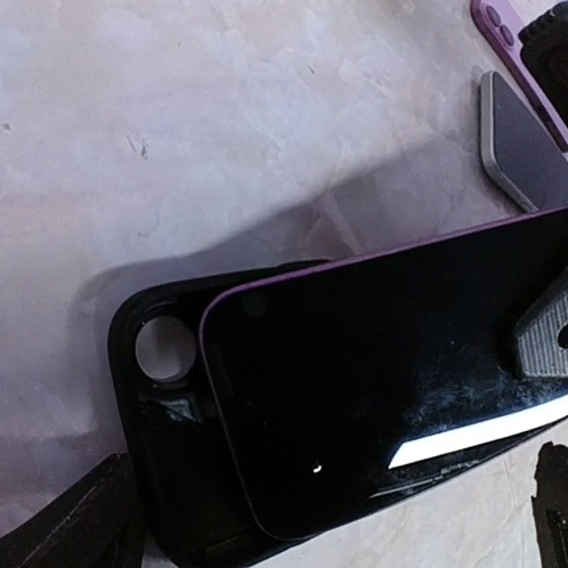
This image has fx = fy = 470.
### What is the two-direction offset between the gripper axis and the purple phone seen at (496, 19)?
right 11.2cm; up 10.4cm

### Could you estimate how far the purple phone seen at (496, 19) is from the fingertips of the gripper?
~29.9cm

